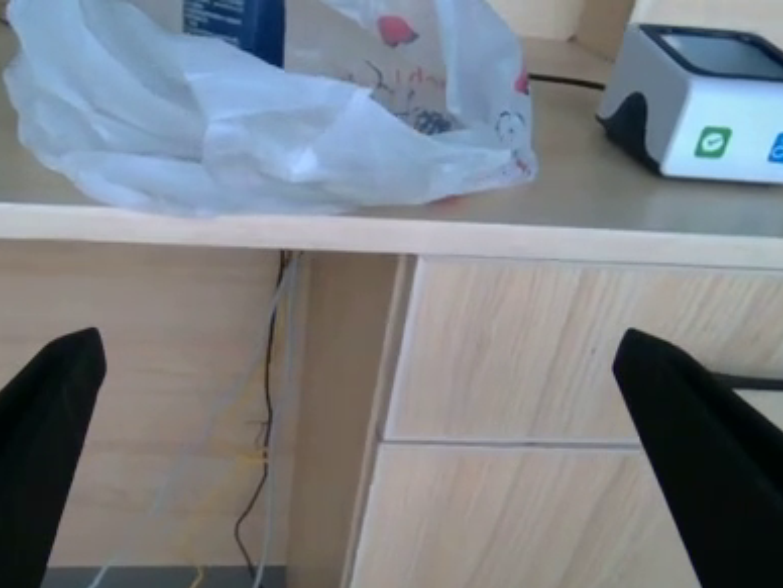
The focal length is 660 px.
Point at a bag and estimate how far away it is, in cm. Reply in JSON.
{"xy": [184, 130], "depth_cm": 28.7}
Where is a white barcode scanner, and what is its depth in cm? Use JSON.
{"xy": [717, 110], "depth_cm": 36.6}
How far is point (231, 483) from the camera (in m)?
1.07
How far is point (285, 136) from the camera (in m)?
0.23
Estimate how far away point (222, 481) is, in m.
1.06
